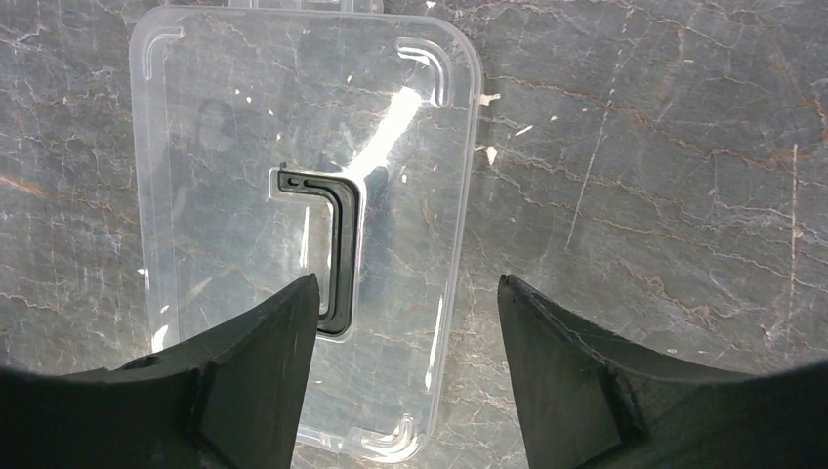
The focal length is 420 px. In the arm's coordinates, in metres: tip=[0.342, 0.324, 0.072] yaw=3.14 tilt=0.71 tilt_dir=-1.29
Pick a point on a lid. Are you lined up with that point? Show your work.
Lid: at (306, 107)
Going straight down, the gripper lands at: (437, 244)
Offset right in the picture ≈ -0.066 m
Offset up in the picture ≈ 0.065 m
Picture right, in the arm's axes = (cos(yaw), sin(yaw)) = (cos(3.14), sin(3.14)) = (-1.000, 0.002)
Picture up, in the arm's axes = (-sin(yaw), cos(yaw)) = (-0.002, -1.000)
Move = offset right × picture right + offset up × picture up = -0.066 × (-1.000, 0.002) + 0.065 × (-0.002, -1.000) = (0.066, -0.065) m
Target = tip + move = (0.342, 0.324) + (0.066, -0.065) = (0.408, 0.259) m
Distance to move = √(0.066² + (-0.065)²) = 0.093 m
Lined up (within 0.02 m)? 0.093 ≥ 0.02, so no
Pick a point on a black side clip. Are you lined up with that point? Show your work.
Black side clip: at (340, 297)
Going straight down, the gripper lands at: (437, 244)
Offset right in the picture ≈ -0.044 m
Offset up in the picture ≈ -0.025 m
Picture right, in the arm's axes = (cos(yaw), sin(yaw)) = (cos(3.14), sin(3.14)) = (-1.000, 0.002)
Picture up, in the arm's axes = (-sin(yaw), cos(yaw)) = (-0.002, -1.000)
Move = offset right × picture right + offset up × picture up = -0.044 × (-1.000, 0.002) + (-0.025) × (-0.002, -1.000) = (0.044, 0.025) m
Target = tip + move = (0.342, 0.324) + (0.044, 0.025) = (0.386, 0.349) m
Distance to move = √(0.044² + 0.025²) = 0.051 m
Lined up (within 0.02 m)? 0.051 ≥ 0.02, so no
